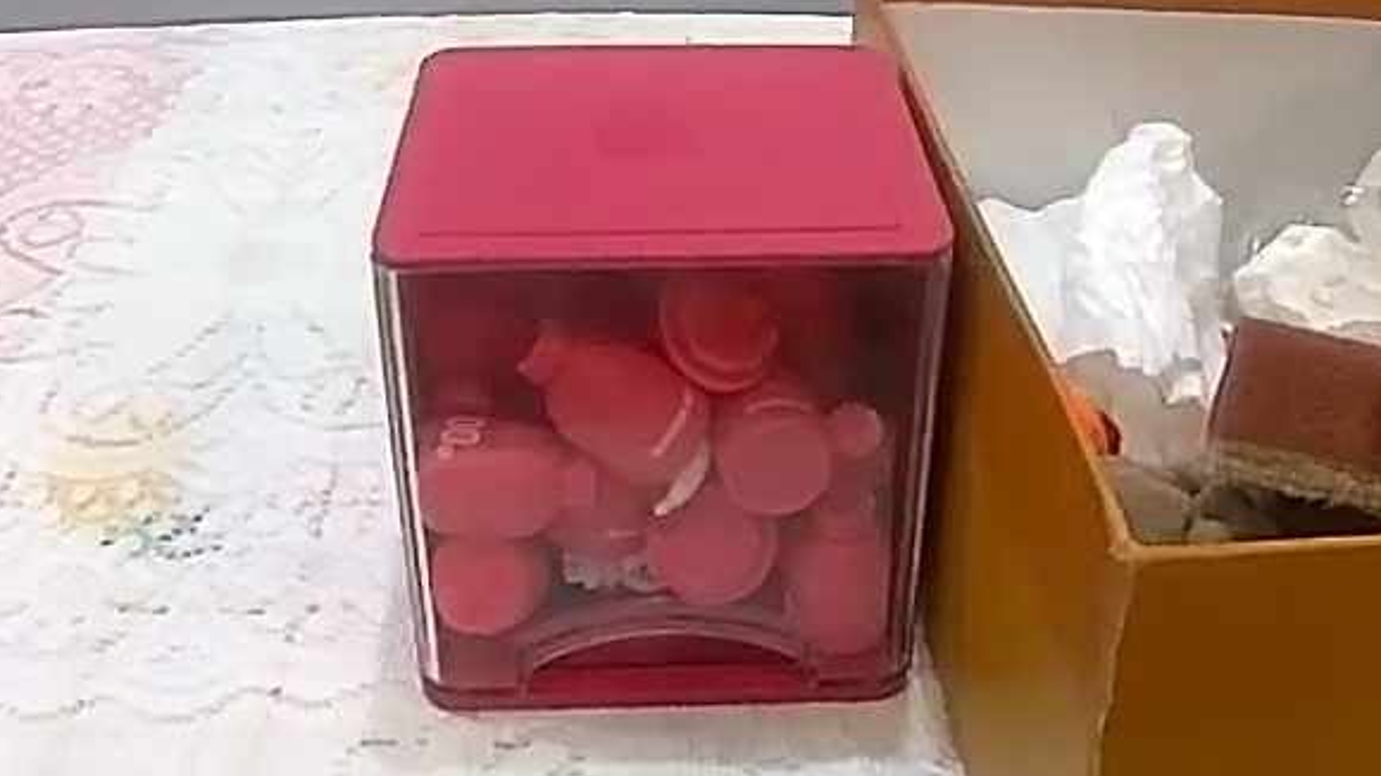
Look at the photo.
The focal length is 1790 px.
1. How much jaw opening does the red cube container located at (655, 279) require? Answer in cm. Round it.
11 centimetres.
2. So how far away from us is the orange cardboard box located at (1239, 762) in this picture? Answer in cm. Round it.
29 centimetres.
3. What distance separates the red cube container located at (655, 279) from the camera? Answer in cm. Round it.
35 centimetres.
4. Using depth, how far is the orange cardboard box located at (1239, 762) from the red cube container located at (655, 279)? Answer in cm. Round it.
15 centimetres.
